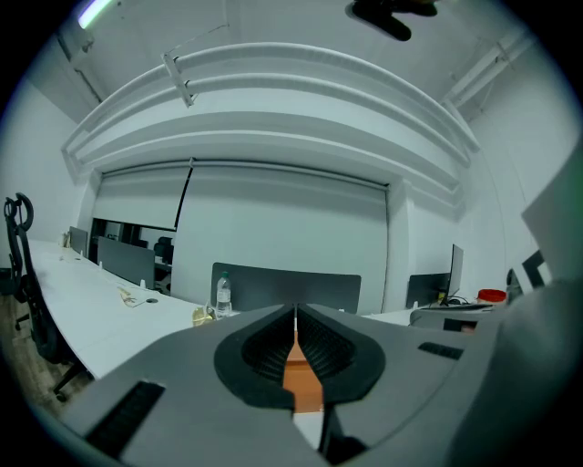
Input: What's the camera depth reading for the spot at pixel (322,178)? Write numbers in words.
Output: one hundred ten centimetres
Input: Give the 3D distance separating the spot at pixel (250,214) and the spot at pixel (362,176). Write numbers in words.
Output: one hundred centimetres
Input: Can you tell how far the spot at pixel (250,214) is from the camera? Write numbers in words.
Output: one hundred centimetres
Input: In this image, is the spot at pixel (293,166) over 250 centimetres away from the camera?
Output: no
